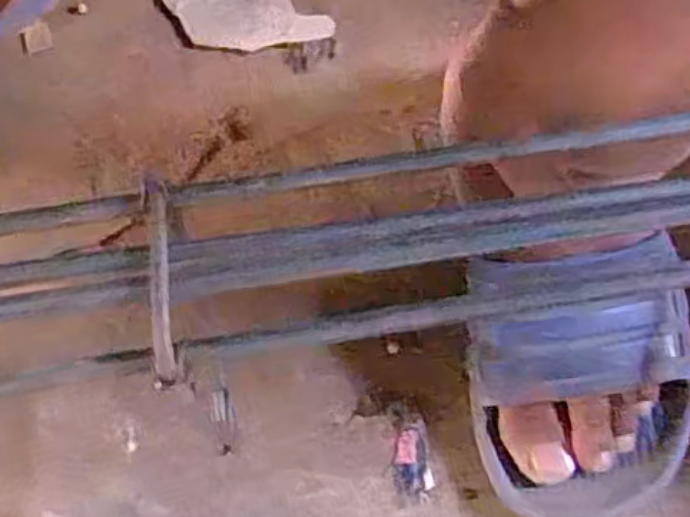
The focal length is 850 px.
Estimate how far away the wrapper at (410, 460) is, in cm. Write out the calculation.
Opposite edges: (405, 425), (417, 497)
Real span ≈ 3.6 cm
Span in the image = √((417 − 405)² + (497 − 425)²) = 73 px
Distance from the camera = focal length × real span / span in the image = 850 × 3.6 / 73 = 41.9 cm
